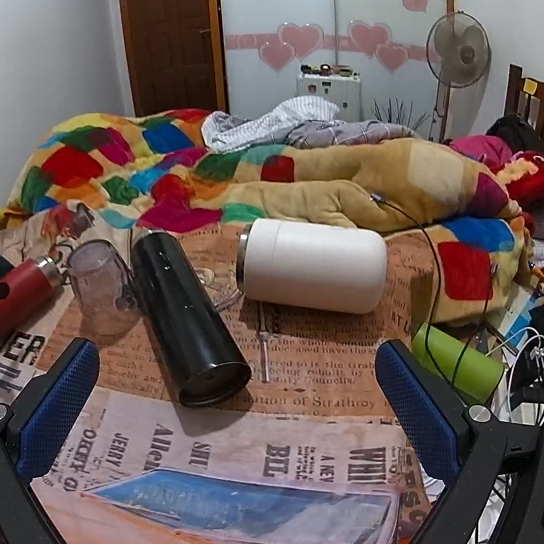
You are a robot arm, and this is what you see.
[request] A sideways reach starts at the white flask near (314, 272) and ends at the green bottle near (458, 362). Which image direction is that, right or left?
[reply] right
[request] Between the black flask near (191, 320) and the green bottle near (458, 362), which would max() with key set to pixel x return, the black flask near (191, 320) or the green bottle near (458, 362)?
[reply] the green bottle
[request] From the camera's view, to catch the white flask near (314, 272) before it topples sideways into the black flask near (191, 320), put the support on its right or left side?
[reply] left
